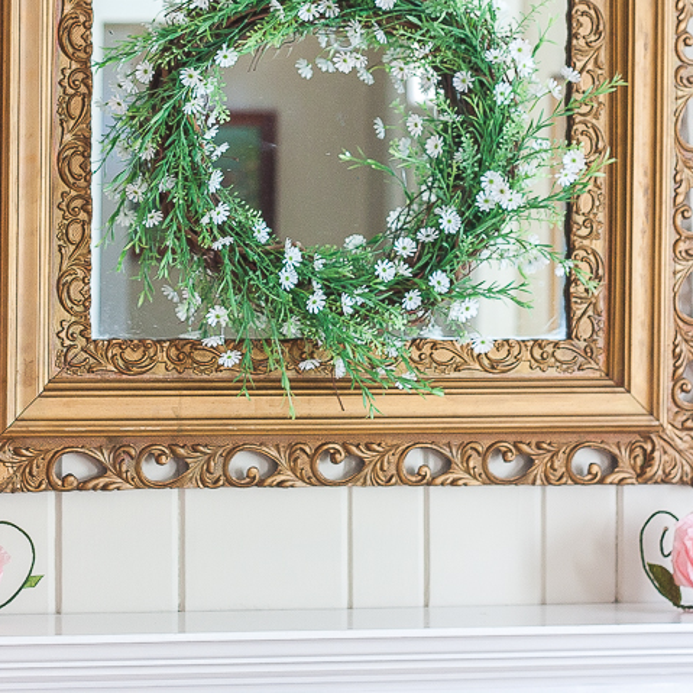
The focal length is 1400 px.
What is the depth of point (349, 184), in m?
1.31
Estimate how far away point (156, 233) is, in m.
1.29
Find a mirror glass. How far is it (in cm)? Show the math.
Pixel: (304, 138)
Endpoints: (96, 129), (564, 133)
Apparent size = sqrt((564 - 96)^2 + (133 - 129)^2) = 468 px
Physical size: about 43.6 cm
Distance from the camera = focal length * physical size / apparent size = 1400 * 43.6 / 468 = 130.4 cm
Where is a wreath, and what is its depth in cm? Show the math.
Pixel: (430, 155)
Endpoints: (143, 290), (543, 33)
Apparent size = sqrt((543 - 143)^2 + (290 - 33)^2) = 475 px
Physical size: about 43.7 cm
Distance from the camera = focal length * physical size / apparent size = 1400 * 43.7 / 475 = 128.8 cm
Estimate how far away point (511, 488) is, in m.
1.34
